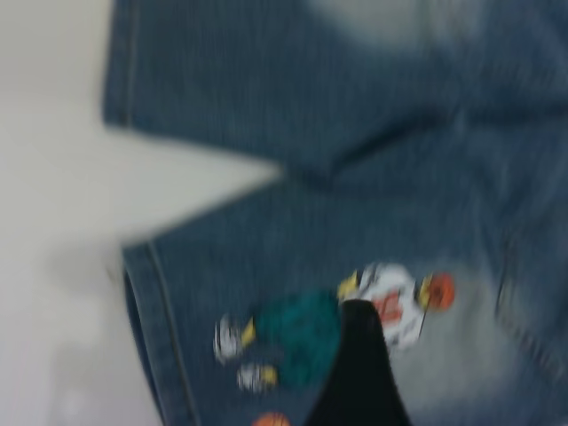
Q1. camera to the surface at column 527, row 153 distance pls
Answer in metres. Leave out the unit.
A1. 0.413

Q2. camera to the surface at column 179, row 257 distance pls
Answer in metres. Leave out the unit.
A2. 0.338

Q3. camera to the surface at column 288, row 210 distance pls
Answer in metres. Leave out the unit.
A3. 0.360

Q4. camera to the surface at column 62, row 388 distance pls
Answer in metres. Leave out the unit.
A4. 0.315

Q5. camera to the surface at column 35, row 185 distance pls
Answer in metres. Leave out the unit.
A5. 0.325

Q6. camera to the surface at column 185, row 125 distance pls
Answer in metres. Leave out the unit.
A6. 0.351

